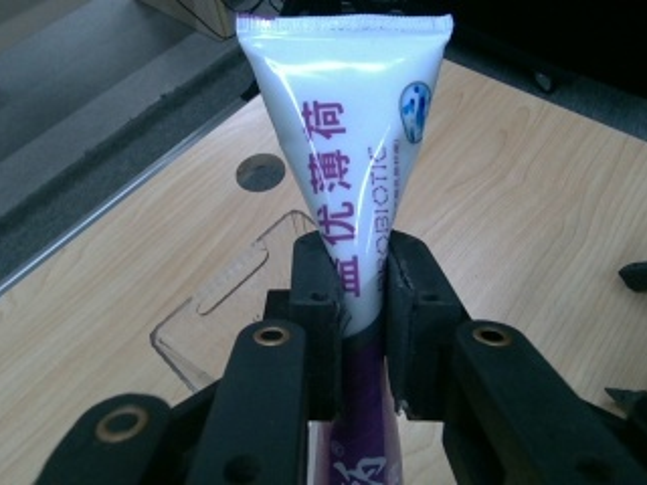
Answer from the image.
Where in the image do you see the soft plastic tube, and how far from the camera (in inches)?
(342,152), 3.3 inches
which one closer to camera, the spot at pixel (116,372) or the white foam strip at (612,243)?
Not in this picture
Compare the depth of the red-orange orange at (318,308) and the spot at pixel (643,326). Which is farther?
Red-orange orange not visible
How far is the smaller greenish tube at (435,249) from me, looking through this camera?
No smaller greenish tube visible
